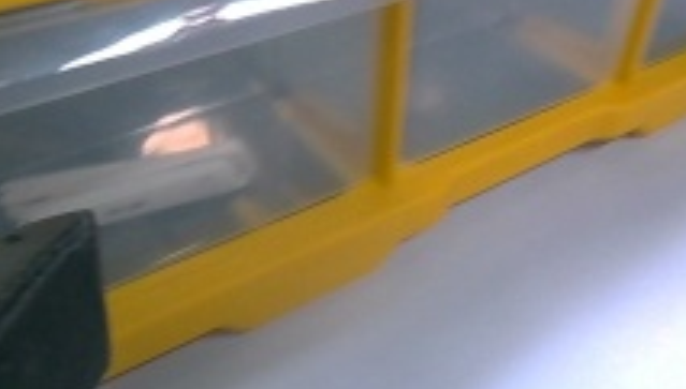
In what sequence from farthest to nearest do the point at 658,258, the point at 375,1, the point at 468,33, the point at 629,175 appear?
the point at 629,175 > the point at 658,258 > the point at 468,33 > the point at 375,1

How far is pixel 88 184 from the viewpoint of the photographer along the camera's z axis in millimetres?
159

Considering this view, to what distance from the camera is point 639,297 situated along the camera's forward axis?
0.221 m

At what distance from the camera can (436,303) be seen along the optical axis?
0.215 metres

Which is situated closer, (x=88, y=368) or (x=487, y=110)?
(x=88, y=368)

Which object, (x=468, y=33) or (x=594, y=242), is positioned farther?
(x=594, y=242)

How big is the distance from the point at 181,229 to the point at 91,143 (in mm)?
38

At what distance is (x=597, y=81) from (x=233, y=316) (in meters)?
0.165

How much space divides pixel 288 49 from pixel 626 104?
0.154 metres

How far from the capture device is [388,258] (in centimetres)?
22.9

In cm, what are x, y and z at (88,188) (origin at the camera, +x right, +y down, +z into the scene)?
(-5.8, -0.1, 15.9)

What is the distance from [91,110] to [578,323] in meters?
0.151

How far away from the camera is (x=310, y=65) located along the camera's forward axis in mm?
178

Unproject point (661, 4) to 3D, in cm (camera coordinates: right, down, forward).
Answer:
(12.4, -7.4, 27.0)

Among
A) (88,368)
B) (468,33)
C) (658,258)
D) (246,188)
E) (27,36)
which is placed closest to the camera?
(88,368)

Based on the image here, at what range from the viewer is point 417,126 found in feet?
0.715

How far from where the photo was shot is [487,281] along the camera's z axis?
223 mm

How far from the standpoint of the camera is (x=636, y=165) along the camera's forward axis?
0.274 metres

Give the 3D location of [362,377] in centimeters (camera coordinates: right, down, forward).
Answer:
(0.5, 5.1, 19.3)

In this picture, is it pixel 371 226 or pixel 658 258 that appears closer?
pixel 371 226

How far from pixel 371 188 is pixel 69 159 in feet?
0.307

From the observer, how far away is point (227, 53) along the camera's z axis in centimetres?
16.3

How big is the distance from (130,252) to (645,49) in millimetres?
212
